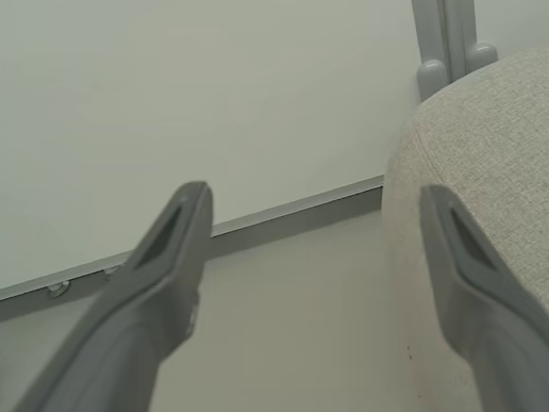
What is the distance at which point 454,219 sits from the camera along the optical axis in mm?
99

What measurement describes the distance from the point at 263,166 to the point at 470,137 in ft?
1.341

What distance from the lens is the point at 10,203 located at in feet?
2.357

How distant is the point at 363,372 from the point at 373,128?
1.005ft

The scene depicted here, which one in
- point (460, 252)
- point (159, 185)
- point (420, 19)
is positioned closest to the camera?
point (460, 252)

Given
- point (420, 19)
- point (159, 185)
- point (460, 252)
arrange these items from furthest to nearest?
point (159, 185)
point (420, 19)
point (460, 252)

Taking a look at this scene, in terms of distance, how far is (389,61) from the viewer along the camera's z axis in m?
0.639

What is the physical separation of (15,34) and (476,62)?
1.808 feet

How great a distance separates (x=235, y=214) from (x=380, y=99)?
26.3 centimetres

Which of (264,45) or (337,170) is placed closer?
(264,45)

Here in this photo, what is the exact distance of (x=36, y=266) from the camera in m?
0.785

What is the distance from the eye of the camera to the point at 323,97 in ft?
2.171

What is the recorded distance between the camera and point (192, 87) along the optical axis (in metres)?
0.641

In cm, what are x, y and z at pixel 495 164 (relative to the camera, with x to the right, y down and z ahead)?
(13.2, -2.4, 30.5)

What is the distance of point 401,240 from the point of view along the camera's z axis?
14.87 inches

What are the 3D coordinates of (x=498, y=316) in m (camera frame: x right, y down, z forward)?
(0.034, 0.017, 0.079)

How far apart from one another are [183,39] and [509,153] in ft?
1.385

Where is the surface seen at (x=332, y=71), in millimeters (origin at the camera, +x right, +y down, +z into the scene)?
(73, -168, 642)

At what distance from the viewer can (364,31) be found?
61.3cm

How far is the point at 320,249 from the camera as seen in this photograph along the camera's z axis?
0.766m

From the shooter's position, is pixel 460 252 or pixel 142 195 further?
pixel 142 195

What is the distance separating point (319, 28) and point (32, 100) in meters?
0.359

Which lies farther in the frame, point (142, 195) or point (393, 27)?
point (142, 195)
